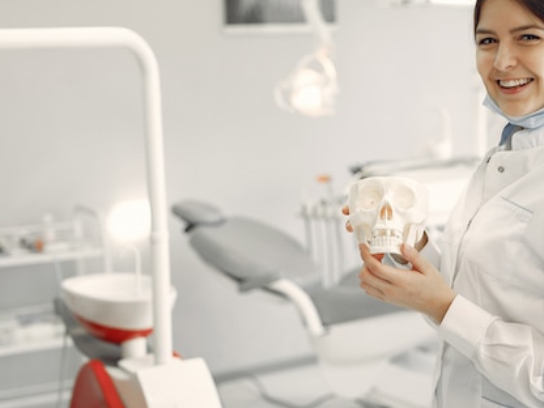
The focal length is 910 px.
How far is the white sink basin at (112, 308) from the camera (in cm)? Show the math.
Opposite edges: (62, 298), (152, 298)
Actual size ≈ 22.9 cm
Apparent size = 152 − 62 = 90 px
Distance from the camera = focal length × actual size ÷ apparent size = 910 × 22.9 ÷ 90 = 231.5 cm
